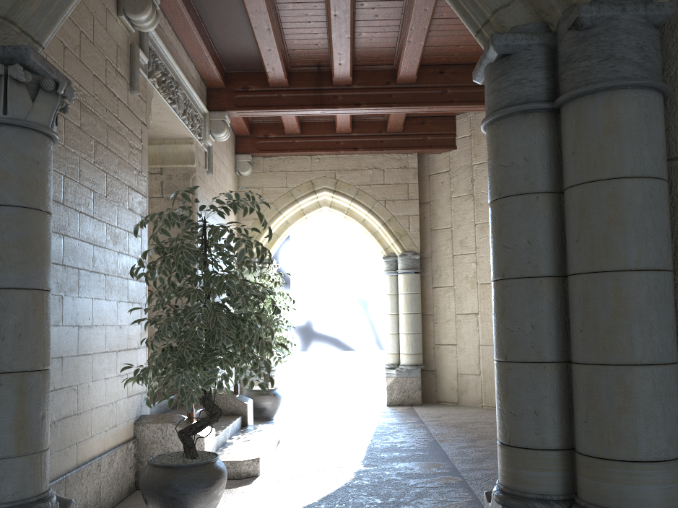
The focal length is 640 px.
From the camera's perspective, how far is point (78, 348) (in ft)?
9.86

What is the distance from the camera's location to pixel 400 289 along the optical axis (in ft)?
24.4

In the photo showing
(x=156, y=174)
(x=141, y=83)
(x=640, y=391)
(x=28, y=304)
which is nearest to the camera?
(x=640, y=391)

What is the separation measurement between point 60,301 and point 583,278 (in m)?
2.22

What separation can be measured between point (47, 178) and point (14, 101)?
0.23 metres

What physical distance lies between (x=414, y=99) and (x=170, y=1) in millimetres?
2424

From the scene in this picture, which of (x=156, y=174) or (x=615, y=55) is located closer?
(x=615, y=55)

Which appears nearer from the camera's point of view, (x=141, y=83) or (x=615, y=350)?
(x=615, y=350)

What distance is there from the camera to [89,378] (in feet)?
10.3

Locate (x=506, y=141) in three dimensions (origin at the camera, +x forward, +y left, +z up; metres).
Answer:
(1.82, -0.47, 0.32)

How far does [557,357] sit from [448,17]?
4026 millimetres

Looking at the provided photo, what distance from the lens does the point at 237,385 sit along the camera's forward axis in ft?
17.8

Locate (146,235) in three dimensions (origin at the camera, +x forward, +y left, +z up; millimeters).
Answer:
(4085, 1225, 116)

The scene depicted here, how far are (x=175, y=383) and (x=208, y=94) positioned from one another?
12.7 feet

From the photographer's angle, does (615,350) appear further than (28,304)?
No

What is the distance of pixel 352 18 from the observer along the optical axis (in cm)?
475

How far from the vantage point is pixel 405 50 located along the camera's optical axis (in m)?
5.28

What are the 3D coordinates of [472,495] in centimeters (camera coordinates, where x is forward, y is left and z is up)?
(341, -72, -131)

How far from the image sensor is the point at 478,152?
7223mm

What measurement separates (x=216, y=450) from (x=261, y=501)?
0.92 m

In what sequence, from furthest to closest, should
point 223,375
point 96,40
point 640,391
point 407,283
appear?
point 407,283 > point 96,40 > point 223,375 > point 640,391

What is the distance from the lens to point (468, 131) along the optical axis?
733cm

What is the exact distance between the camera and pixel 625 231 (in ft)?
5.18
